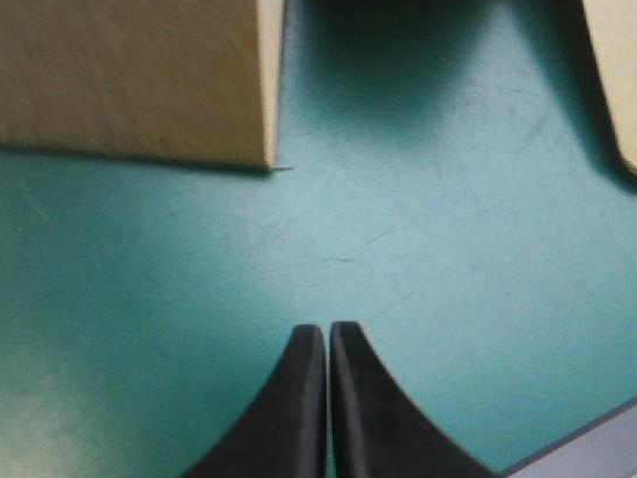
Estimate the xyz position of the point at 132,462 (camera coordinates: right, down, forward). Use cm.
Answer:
(-5.9, 7.1, 18.6)

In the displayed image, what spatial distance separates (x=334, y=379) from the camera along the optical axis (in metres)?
0.10

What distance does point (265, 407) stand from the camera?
8.5 cm

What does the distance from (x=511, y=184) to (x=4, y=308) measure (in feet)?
0.59

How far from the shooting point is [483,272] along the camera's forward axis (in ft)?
0.68

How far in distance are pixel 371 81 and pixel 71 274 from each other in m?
0.13

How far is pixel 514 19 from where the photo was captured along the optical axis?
0.739 ft

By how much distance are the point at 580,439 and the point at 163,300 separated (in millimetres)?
149

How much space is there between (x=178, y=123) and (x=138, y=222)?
1.49 inches

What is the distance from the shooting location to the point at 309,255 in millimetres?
202

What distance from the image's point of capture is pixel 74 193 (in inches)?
7.79

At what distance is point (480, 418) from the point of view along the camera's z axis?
199mm

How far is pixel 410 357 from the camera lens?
7.87 inches

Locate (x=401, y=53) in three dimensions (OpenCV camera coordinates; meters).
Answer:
(0.032, -0.072, 0.218)

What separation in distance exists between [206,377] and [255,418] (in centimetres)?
11.5

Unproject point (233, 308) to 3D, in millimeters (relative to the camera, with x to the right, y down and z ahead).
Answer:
(-29, 24, 197)

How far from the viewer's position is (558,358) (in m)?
0.20

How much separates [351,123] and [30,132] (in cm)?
11.1
